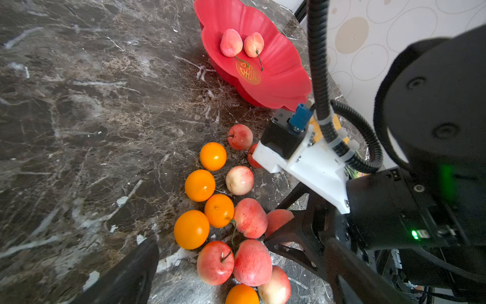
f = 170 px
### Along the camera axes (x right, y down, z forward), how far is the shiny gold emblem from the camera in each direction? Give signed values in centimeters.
(2.0, -14.8, 34.9)

